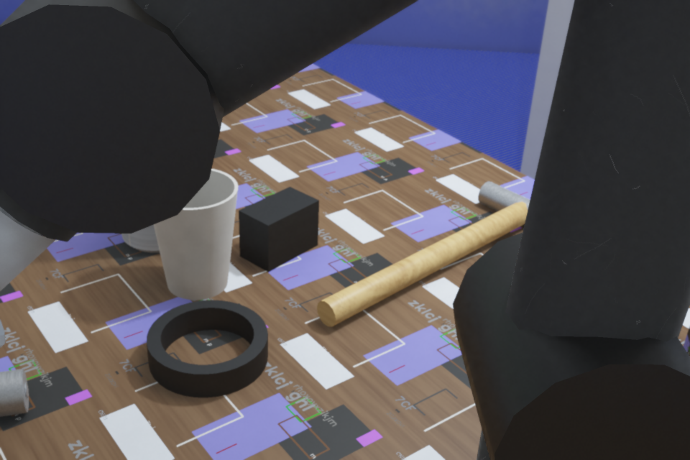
Operator: Would you say the block at (278, 228) is behind the spot at pixel (137, 140), depth-wise, from the camera's view?
Robot: Yes
Operator: What's the distance to the spot at pixel (29, 69) from the camera position (meters)? Just the number.
Robot: 0.332
Operator: Say the depth of the spot at pixel (544, 98). In meters, please. Just the number.
Robot: 2.365
Operator: I need to know which is nearer the camera, the spot at pixel (265, 347) or the spot at pixel (292, 190).
Robot: spot at pixel (265, 347)
